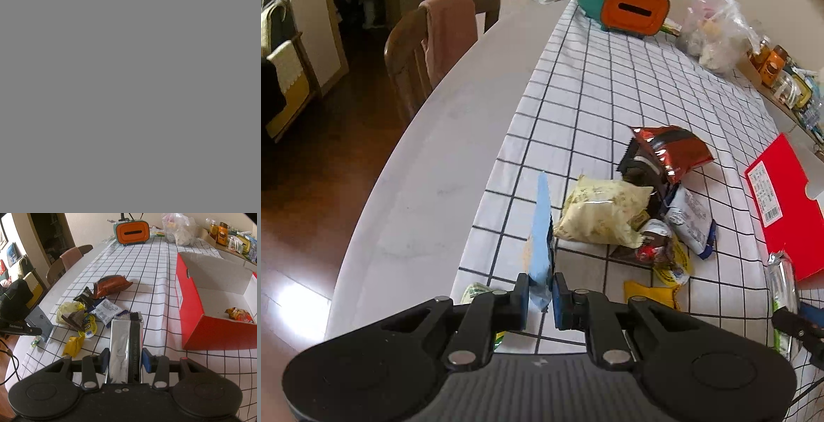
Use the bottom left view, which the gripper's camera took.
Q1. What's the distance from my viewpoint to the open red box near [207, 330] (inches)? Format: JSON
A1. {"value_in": 5.6}

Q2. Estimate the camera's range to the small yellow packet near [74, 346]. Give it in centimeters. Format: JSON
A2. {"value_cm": 22.5}

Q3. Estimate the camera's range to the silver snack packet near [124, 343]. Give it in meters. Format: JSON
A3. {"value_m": 0.119}

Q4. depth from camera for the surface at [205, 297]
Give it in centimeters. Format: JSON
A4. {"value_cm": 27.6}

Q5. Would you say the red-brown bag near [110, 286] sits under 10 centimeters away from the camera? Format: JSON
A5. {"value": false}

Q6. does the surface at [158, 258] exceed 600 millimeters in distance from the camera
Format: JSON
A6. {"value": false}

